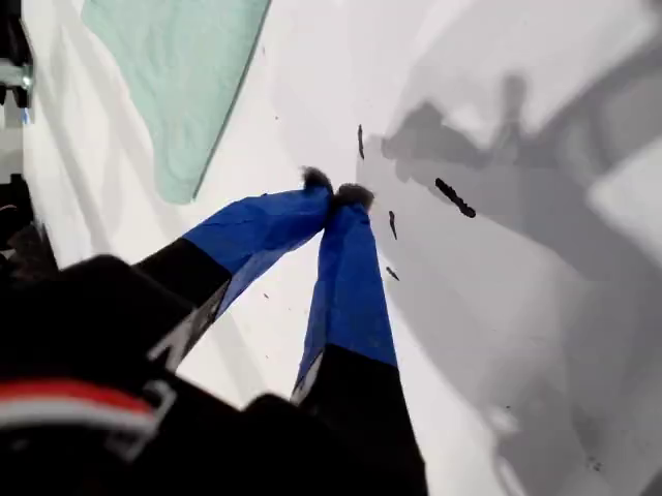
| the spot at x=532, y=412 camera depth (inches) | 6 |
| further back: the spot at x=458, y=190 or the spot at x=296, y=117 | spot at x=296, y=117 |
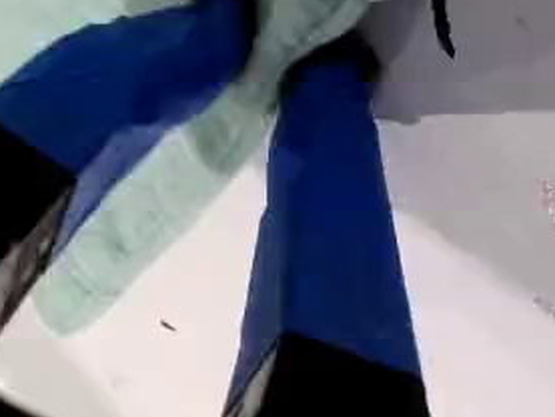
| the spot at x=83, y=411 camera depth (inches) | 11 |
| further back: the spot at x=461, y=299 or the spot at x=483, y=51 | spot at x=461, y=299 |
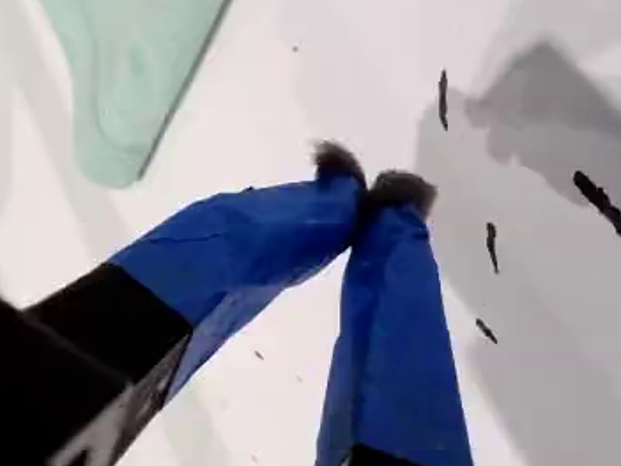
| the spot at x=536, y=445 camera depth (inches) | 6 |
| further back: the spot at x=154, y=144 or the spot at x=616, y=309 | spot at x=154, y=144 |
